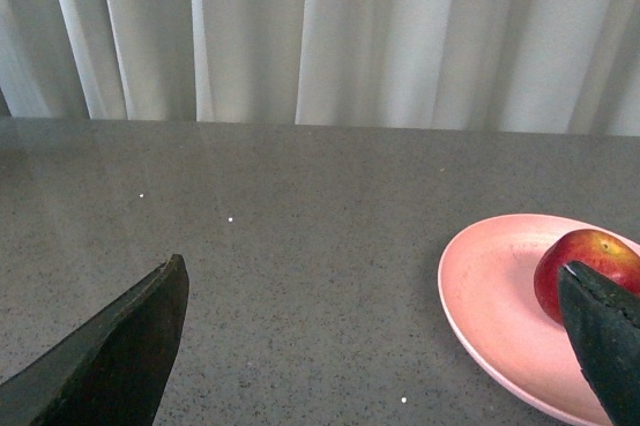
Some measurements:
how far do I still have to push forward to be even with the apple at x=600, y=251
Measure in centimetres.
About 20.2 cm
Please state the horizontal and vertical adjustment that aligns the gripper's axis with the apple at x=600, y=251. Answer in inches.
Right: 8.1 in; down: 6.2 in
